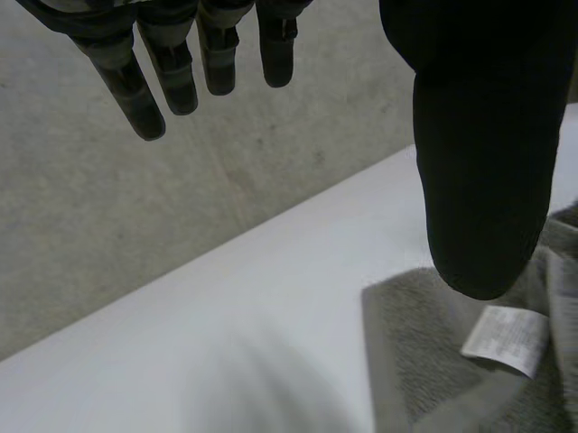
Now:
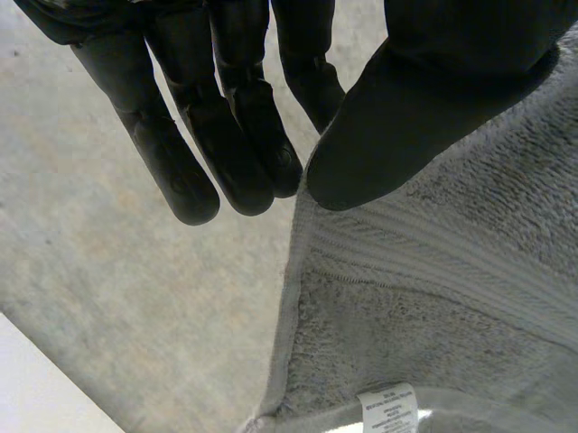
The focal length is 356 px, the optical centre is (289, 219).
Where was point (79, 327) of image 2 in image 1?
out of view
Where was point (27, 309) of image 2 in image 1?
out of view
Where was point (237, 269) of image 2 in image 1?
[63, 184]
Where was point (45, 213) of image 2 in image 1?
out of view
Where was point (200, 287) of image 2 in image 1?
[6, 189]
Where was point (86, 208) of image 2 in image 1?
out of view
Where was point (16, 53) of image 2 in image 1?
out of view
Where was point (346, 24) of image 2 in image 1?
out of view
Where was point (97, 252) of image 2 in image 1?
out of view
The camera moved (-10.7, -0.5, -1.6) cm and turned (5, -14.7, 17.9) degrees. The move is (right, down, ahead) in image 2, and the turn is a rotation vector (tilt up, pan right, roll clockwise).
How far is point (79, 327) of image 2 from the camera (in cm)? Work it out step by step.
Same point in image 1: out of view, so can't triangulate
Estimated depth ≈ 59.6 cm
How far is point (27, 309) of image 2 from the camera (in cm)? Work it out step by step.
Same point in image 1: out of view, so can't triangulate
Estimated depth ≈ 58.2 cm
